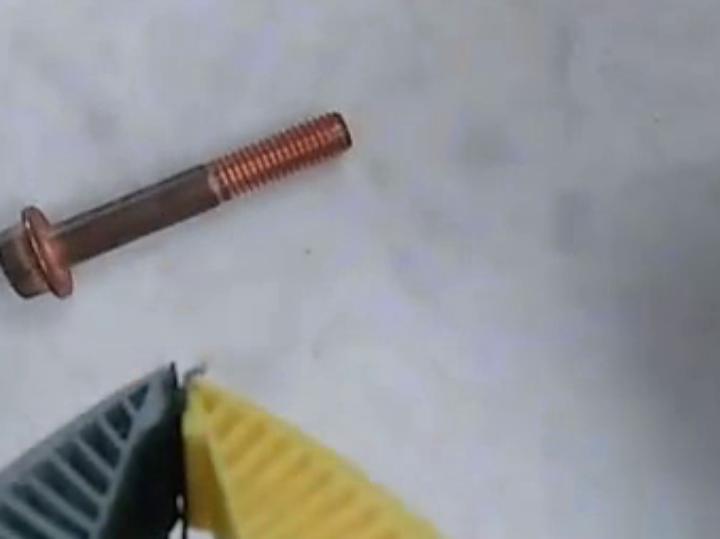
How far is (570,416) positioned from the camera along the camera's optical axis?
212 millimetres

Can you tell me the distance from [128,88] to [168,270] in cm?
4.0

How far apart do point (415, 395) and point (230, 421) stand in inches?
3.72

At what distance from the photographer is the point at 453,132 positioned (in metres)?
0.202

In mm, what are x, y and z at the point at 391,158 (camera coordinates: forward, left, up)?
(203, -7, 23)

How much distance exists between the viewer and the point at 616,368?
0.211m

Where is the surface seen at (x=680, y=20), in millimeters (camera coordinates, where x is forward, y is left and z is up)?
(200, -64, 50)

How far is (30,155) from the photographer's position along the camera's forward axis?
0.200m

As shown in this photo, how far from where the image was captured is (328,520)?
0.340ft

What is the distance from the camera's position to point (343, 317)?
0.681 ft

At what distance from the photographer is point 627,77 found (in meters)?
0.202

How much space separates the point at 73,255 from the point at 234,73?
51 mm

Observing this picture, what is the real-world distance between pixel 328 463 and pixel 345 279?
0.314 feet

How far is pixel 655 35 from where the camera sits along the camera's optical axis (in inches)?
7.88

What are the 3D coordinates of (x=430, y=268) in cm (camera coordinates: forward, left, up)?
(20.6, -1.5, 0.0)

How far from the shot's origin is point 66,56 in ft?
0.646

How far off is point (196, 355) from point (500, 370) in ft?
0.213

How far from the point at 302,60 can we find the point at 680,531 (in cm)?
12.7
